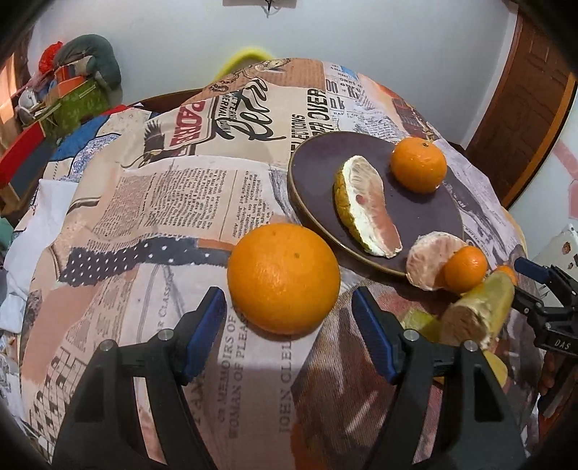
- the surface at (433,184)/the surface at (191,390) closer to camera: the surface at (191,390)
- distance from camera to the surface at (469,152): 160 cm
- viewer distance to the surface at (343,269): 16 cm
